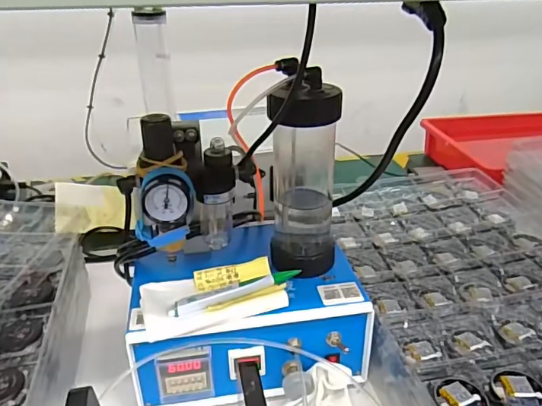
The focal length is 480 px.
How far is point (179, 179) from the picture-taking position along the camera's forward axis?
0.418 m

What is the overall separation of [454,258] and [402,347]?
0.194 meters

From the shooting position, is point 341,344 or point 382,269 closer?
point 341,344

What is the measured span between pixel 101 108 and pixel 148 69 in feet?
0.521

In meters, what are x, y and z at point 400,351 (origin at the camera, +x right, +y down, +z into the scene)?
(0.128, 0.147, 0.471)

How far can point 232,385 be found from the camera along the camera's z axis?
45.5 cm

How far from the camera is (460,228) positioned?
66.8cm

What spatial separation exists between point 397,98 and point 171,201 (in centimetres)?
182.1

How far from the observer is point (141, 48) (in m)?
0.721

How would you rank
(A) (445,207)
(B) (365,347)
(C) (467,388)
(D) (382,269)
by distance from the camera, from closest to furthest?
(C) (467,388) → (B) (365,347) → (D) (382,269) → (A) (445,207)

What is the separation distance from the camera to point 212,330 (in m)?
0.423

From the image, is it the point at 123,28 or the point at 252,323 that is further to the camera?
the point at 123,28

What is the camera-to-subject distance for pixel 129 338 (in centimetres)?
41.6

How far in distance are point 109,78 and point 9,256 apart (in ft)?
1.169

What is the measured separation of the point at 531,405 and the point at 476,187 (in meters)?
0.426

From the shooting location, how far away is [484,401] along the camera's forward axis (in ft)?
1.325

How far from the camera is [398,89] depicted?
79.84 inches

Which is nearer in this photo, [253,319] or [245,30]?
[253,319]

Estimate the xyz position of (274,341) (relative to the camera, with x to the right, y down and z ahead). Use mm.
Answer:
(3, 129, 443)

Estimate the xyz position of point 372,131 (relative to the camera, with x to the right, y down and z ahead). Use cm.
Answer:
(47.2, -33.0, 220.8)

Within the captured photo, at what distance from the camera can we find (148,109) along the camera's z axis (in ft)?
2.519

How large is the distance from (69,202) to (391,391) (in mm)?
597

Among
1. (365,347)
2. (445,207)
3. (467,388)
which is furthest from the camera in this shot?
(445,207)
